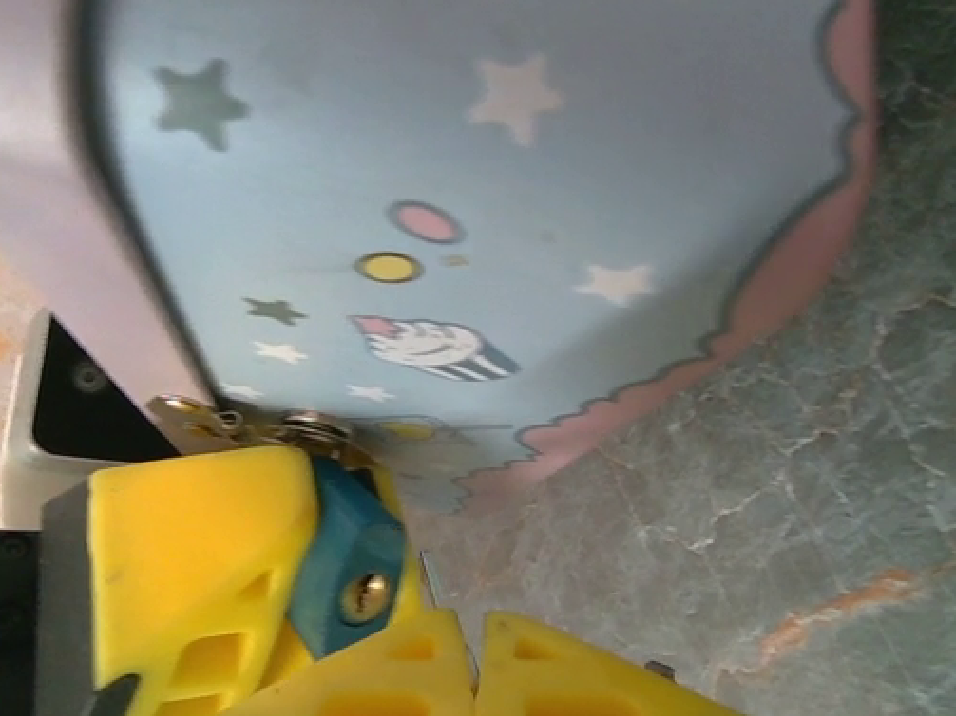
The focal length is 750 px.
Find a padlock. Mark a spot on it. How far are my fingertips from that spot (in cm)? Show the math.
Where the fingertips would meet: pixel (483, 649), depth ~ 9.3 cm
Padlock: pixel (352, 555), depth ~ 10.8 cm
Forward = object depth - fingertip depth = 10.8 - 9.3 = 1.5 cm
Right of the fingertips ~ -1.9 cm
Down from the fingertips ~ -0.8 cm
Distance = sqrt(forward**2 + right**2 + down**2) = sqrt(1.5**2 + (-1.9)**2 + (-0.8)**2) = 2.5 cm
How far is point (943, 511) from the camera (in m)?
0.13
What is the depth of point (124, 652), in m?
0.10
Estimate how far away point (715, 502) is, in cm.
18.7
